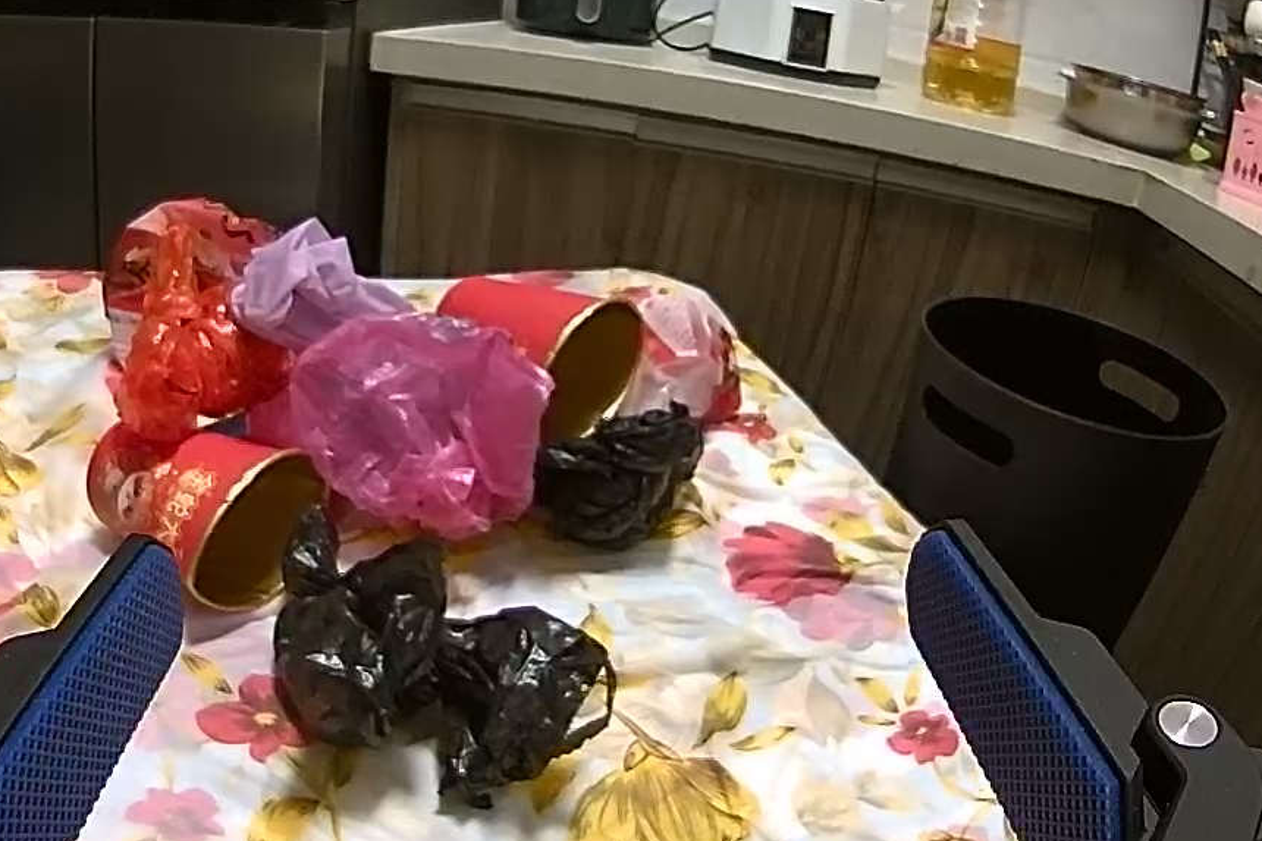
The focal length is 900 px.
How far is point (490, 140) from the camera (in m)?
1.11
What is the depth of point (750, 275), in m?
1.08
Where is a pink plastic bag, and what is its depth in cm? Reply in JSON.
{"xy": [413, 414], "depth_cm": 35.0}
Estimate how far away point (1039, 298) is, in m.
1.00
